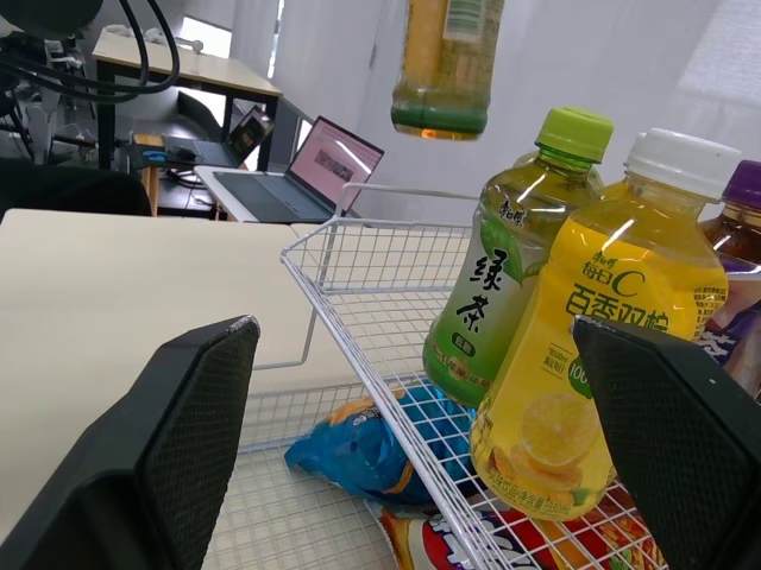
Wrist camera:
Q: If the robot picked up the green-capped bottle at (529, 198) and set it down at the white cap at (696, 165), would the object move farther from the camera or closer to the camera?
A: Closer
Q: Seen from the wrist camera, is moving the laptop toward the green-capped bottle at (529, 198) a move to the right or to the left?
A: Right
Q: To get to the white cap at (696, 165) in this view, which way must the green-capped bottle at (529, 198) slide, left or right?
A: Right
